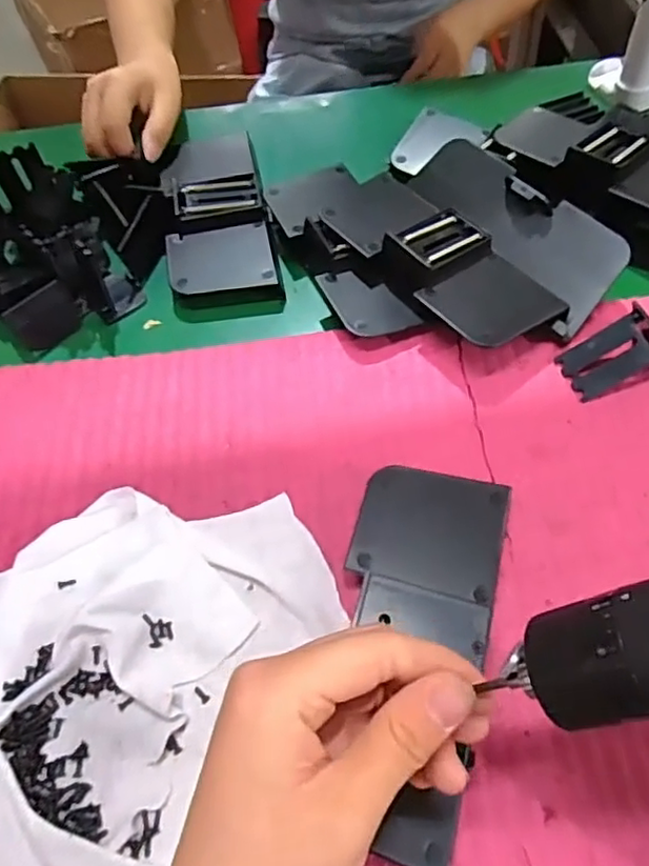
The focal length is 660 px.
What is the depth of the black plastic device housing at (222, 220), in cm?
47.9
